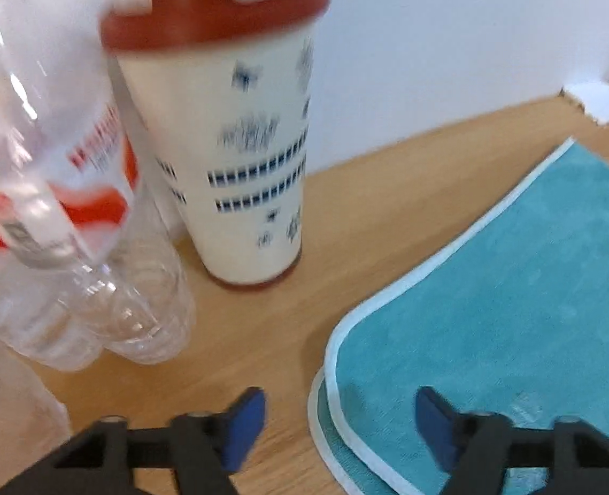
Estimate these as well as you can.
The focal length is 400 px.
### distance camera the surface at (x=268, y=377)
Approx. 0.216 meters

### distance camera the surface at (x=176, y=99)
Approx. 0.132 meters

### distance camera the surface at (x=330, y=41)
Approx. 0.234 meters

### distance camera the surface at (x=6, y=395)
Approx. 0.158 meters

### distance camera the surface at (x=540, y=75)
Approx. 0.366 meters

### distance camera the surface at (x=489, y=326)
Approx. 0.220 meters

